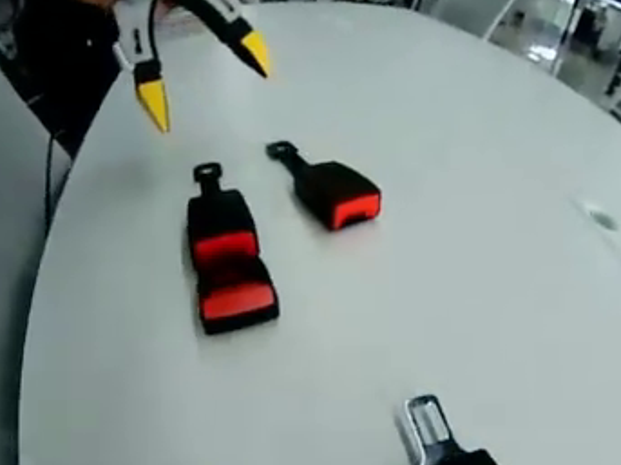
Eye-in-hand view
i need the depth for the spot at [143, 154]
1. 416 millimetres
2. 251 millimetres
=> 1
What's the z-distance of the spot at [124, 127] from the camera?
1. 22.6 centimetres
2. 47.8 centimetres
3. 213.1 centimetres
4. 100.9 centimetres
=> 2
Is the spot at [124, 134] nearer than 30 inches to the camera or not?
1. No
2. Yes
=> 2
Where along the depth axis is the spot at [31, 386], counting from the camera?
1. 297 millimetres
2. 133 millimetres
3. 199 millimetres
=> 3
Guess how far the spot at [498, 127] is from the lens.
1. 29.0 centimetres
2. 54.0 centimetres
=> 2
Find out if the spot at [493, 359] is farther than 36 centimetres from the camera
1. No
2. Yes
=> 1
